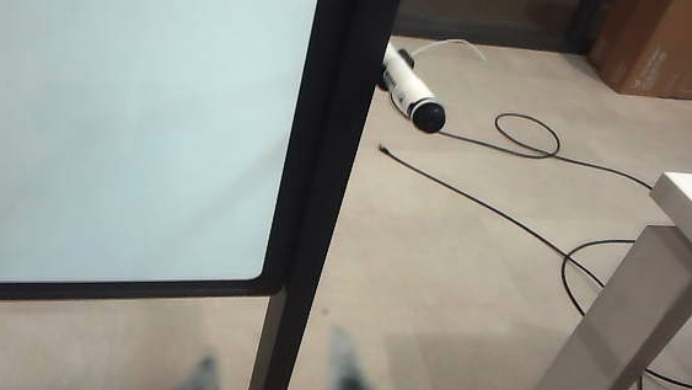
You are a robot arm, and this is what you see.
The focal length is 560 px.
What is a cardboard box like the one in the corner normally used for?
It is normally used for storing, packing or shipping things.
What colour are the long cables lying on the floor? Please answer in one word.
Black
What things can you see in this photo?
I can see a pale panel with a dark frame, a white cylindrical object with a dark rounded end, cables on the floor, part of a brown box and part of a light-coloured piece of furniture.
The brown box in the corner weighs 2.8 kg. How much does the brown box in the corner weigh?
The brown box weighs 2.8 kg.
how much further forward from the gripper tips to the dark vertical frame post at (321,150)
196 mm
